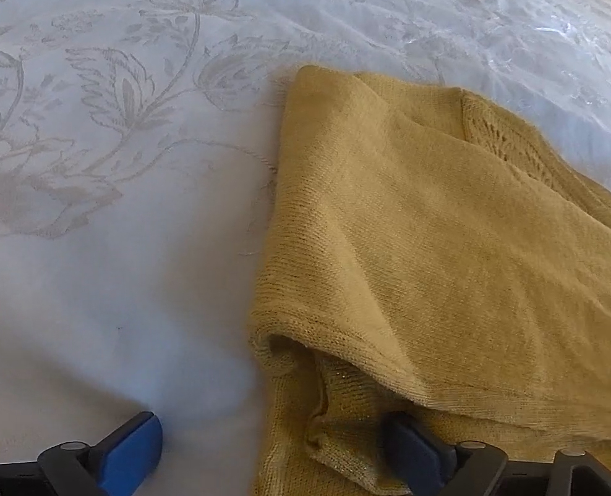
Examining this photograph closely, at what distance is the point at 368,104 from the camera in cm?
19.2

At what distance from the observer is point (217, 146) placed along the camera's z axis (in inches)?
6.67

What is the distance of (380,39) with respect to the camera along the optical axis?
0.803 ft

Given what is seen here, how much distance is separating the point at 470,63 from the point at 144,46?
0.18 meters

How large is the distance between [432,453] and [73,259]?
11.8 centimetres

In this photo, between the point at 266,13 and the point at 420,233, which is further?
the point at 266,13

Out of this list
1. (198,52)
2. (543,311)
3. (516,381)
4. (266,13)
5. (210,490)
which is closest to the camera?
(210,490)

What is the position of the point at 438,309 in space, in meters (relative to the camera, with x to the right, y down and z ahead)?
(0.042, 0.019, 0.142)

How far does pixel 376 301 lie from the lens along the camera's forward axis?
13.6 centimetres

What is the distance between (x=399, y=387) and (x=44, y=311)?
105 millimetres

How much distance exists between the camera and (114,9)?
0.22 metres

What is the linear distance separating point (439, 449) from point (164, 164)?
0.13 m

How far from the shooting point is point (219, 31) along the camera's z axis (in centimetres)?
21.8

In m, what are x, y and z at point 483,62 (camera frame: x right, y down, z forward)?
(0.112, -0.120, 0.259)

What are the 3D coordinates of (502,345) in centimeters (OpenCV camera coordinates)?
(6.5, 3.0, 13.9)

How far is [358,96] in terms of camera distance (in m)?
0.19

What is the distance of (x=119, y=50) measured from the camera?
19.5 cm

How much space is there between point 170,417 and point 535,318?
0.12 meters

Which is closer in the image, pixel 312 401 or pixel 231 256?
pixel 312 401

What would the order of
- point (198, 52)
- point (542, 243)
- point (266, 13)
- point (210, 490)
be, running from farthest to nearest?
point (266, 13) > point (198, 52) > point (542, 243) > point (210, 490)

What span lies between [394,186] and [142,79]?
0.12 metres

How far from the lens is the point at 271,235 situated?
0.14 meters

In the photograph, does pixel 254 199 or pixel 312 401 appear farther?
pixel 254 199
